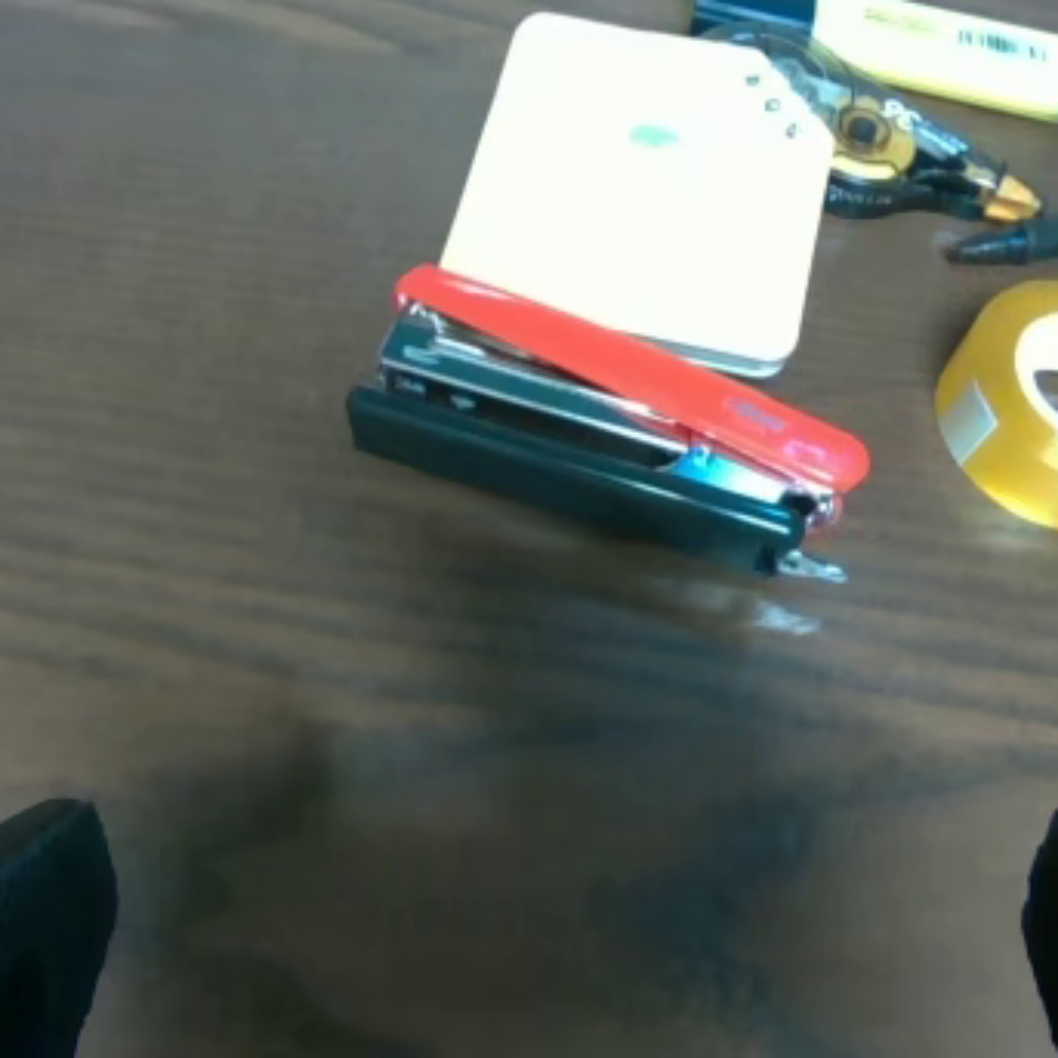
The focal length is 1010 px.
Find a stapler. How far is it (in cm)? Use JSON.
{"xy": [525, 399], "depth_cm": 19.8}
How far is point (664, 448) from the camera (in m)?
0.195
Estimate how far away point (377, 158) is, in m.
0.250
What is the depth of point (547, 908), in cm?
17.0
